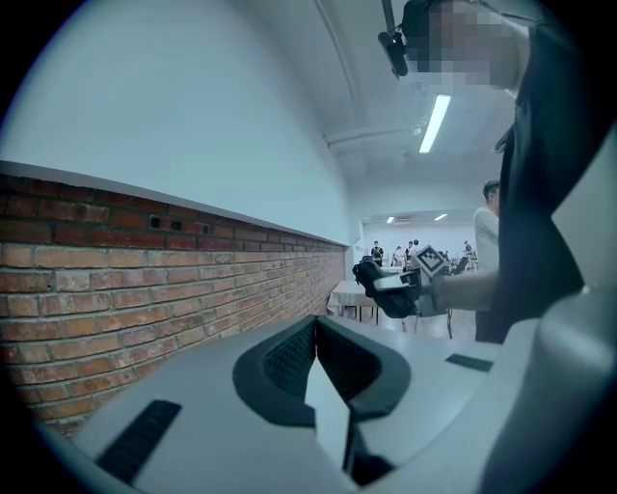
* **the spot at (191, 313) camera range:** 42.6 cm
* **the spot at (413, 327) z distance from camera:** 190.7 cm
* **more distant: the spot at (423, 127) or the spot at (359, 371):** The spot at (423, 127)
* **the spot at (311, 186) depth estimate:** 121.4 cm
